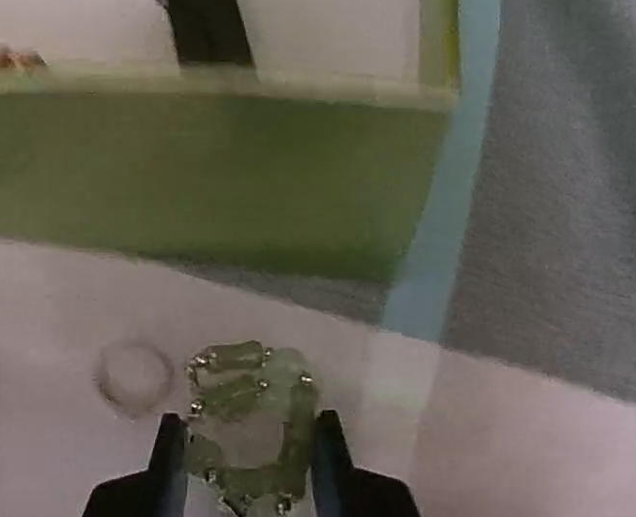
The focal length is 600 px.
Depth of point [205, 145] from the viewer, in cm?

9.8 cm

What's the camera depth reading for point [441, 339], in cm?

14.4 cm

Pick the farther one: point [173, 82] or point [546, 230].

point [546, 230]

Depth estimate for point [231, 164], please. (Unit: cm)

10.4 cm

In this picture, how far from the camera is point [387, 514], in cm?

8.5 cm

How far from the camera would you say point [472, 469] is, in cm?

13.2 cm

